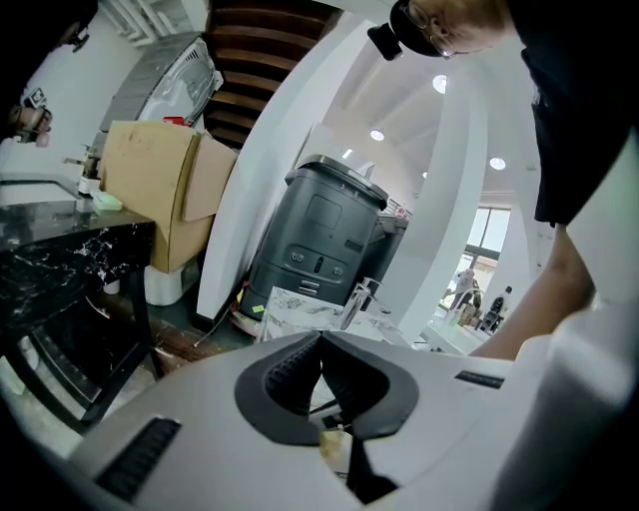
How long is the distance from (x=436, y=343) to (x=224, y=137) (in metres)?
3.072

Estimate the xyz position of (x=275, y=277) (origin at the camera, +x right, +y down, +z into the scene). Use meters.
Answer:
(-0.219, 0.104, 0.723)

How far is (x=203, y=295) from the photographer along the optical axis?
0.595 meters

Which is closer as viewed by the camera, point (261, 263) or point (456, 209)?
point (456, 209)

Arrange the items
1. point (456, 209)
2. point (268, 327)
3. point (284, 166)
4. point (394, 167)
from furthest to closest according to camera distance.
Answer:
point (394, 167), point (284, 166), point (456, 209), point (268, 327)

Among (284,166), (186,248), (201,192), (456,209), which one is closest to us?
(201,192)

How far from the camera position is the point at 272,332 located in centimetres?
24.5

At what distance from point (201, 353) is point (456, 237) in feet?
4.123

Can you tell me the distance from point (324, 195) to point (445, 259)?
0.616 meters

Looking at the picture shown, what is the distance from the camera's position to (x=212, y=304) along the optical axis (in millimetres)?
614

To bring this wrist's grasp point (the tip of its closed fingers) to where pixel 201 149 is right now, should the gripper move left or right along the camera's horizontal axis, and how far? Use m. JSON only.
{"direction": "left", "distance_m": 0.322}

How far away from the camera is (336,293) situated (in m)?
0.835

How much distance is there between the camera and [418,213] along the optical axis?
67.7 cm

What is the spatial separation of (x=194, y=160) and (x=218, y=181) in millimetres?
164

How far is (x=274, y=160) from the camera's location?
698 mm

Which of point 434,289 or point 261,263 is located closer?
point 434,289

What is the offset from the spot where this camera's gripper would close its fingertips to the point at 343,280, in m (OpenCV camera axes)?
(0.129, 0.081, 0.718)

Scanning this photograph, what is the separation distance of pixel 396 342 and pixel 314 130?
2102 mm

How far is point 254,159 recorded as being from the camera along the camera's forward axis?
0.507 m

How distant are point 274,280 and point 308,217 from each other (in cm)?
35.3

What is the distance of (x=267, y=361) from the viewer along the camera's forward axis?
0.213 feet

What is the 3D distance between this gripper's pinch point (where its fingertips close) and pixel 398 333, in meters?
0.470

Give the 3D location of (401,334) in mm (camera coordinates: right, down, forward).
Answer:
(281, 266, 444)

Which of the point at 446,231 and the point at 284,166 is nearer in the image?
the point at 446,231

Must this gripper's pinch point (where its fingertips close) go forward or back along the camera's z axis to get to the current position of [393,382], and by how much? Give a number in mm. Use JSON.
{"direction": "back", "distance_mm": 63}

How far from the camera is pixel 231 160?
468 mm

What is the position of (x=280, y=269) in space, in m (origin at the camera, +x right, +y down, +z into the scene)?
(-0.191, 0.064, 0.718)
